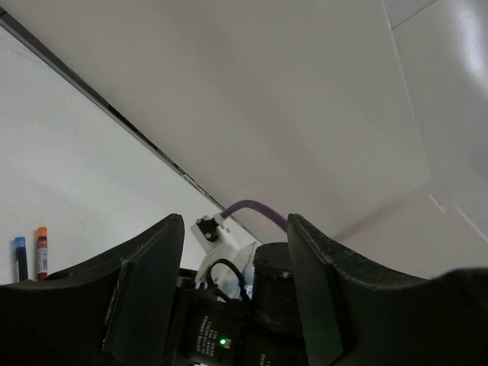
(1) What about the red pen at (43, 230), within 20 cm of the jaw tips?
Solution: Nope
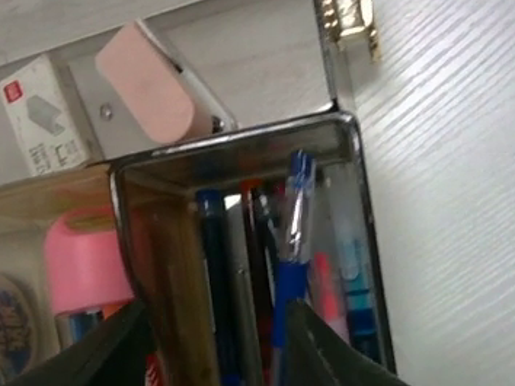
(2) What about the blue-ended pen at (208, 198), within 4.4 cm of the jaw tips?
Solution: Nope
